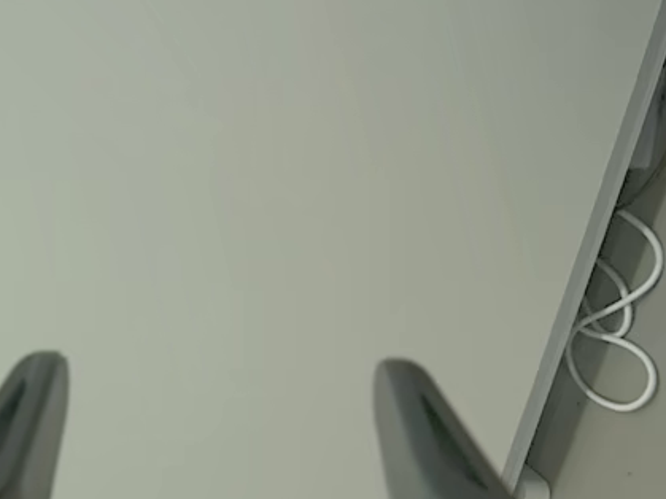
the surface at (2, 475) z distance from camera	8 cm
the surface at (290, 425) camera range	83 cm
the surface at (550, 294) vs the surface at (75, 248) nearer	the surface at (75, 248)
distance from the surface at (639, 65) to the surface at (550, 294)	23 cm
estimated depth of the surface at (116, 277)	74 cm
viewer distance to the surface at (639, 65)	77 cm
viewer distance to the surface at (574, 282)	83 cm
